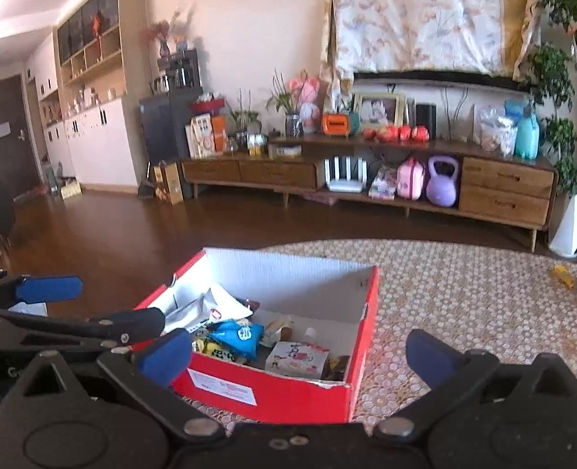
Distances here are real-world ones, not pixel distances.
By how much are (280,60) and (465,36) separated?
1246 mm

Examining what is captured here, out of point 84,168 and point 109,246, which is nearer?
point 109,246

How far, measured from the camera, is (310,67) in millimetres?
1993

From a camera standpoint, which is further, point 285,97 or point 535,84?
point 285,97

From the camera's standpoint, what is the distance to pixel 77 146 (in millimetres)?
3398

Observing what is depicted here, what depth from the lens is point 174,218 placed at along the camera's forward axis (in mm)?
2359

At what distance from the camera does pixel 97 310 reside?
1.468 meters

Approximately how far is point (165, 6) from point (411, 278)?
313.5 centimetres

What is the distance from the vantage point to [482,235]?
162.6cm

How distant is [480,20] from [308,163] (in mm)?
1339

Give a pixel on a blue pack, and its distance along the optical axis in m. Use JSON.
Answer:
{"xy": [237, 338], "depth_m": 0.387}

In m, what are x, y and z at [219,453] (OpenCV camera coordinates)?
(-0.012, 0.038, 0.047)

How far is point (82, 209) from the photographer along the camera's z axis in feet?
9.810

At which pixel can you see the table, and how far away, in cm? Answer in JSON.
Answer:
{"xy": [508, 307], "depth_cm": 46.1}

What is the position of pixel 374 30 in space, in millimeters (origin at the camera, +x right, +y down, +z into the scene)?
(487, -1202, 1630)

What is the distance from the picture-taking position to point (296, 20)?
1893 mm

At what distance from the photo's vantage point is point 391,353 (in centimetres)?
42.1

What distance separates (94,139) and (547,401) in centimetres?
393.4

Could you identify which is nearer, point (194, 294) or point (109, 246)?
point (194, 294)
